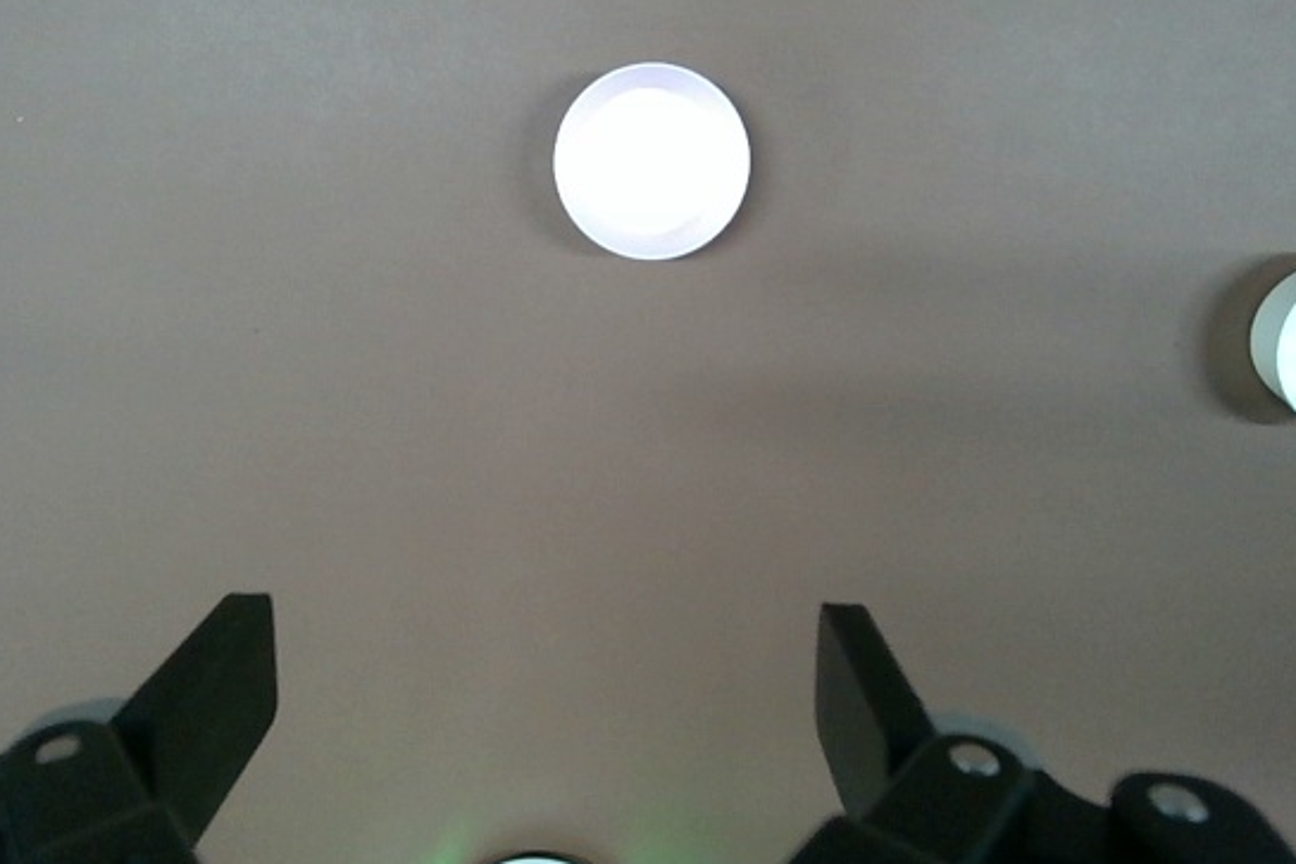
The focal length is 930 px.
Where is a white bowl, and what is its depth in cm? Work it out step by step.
Position in the image: (653, 153)
Edge pixels: (553, 160), (749, 160)
Size in the image = 749 - 553 = 196 px
Physical size ≈ 12.3 cm
Depth = focal length · physical size / size in the image = 930 · 12.3 / 196 = 58.4 cm
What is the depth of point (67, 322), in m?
0.632
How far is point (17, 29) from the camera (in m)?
0.600
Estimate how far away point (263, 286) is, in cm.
62.6
